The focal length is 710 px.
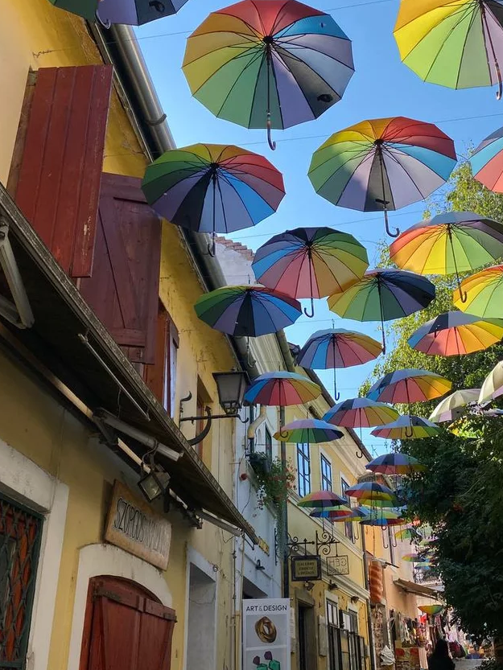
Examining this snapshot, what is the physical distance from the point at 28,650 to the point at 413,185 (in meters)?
4.83

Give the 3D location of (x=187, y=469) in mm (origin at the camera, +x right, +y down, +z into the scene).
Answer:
(-548, 1160, 6221)

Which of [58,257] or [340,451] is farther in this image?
[340,451]

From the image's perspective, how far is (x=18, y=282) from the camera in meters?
3.41

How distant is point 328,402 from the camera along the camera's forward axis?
2018 cm

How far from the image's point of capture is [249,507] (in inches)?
474

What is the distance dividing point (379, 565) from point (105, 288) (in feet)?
79.2

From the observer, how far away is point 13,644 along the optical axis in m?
4.17

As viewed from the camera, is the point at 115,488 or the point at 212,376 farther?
the point at 212,376

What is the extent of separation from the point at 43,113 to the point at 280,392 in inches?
227

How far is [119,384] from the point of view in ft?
14.8

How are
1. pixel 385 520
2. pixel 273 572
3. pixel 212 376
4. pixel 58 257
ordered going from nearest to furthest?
1. pixel 58 257
2. pixel 212 376
3. pixel 273 572
4. pixel 385 520

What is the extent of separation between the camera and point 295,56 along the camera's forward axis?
5.32 metres

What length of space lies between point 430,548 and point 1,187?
1193 centimetres

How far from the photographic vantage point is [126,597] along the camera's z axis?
5.62m

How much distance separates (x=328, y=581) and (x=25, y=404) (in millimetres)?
15494

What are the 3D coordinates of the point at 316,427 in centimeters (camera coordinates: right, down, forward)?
(109, 154, 1194)

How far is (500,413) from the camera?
10.6 metres

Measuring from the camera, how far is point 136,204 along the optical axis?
6293 millimetres

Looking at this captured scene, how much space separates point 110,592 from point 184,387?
12.0ft

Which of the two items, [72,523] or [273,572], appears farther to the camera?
[273,572]

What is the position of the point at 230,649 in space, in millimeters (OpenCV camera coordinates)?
(-275, 4185, 9615)

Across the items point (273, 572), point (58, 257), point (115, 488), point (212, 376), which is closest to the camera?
point (58, 257)
